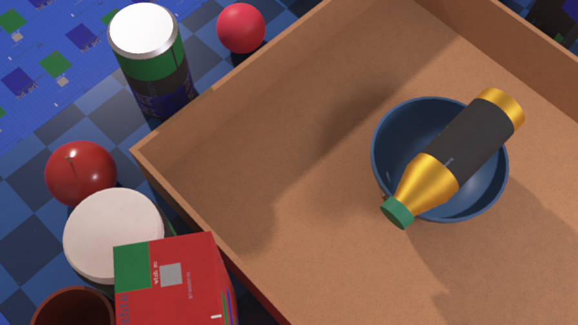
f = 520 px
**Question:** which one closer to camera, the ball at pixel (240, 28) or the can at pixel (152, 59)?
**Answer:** The can.

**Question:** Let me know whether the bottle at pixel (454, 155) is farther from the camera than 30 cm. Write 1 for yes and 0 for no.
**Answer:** 1

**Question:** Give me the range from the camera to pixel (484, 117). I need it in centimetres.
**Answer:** 47.2 cm.

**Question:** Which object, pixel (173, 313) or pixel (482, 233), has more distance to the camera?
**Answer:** Pixel (482, 233).

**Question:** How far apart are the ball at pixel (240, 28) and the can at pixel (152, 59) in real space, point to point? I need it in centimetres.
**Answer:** 13.2 cm.

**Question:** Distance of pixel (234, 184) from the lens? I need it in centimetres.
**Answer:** 55.3 cm.

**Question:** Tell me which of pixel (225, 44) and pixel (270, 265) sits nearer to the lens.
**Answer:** Pixel (270, 265).

